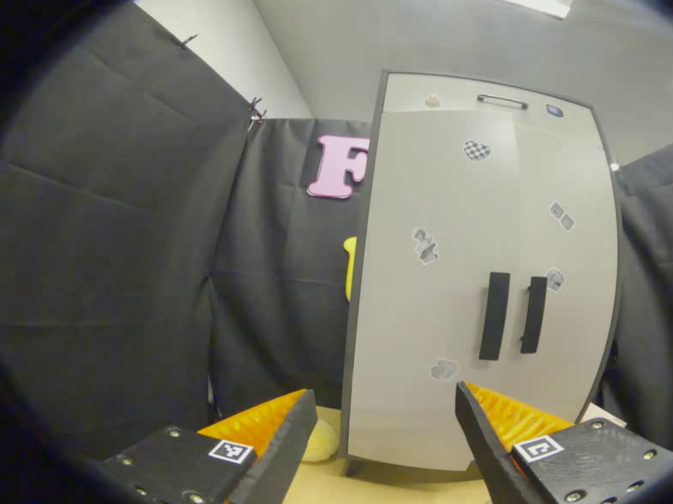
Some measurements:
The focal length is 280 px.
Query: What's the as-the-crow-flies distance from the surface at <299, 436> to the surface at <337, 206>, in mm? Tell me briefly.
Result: Straight-line distance, the surface at <299, 436> to the surface at <337, 206>: 320 millimetres.
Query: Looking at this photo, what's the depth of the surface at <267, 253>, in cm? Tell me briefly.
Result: The camera is separated from the surface at <267, 253> by 37.5 centimetres.
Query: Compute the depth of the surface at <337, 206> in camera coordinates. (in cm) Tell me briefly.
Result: Measured from the camera, the surface at <337, 206> is 37.1 centimetres away.
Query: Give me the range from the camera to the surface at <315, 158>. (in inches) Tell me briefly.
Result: From the lens, the surface at <315, 158> is about 15.4 inches away.
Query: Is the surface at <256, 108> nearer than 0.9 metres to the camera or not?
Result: yes
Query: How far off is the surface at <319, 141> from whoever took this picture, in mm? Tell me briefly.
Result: Looking through the camera, the surface at <319, 141> is about 395 millimetres away.
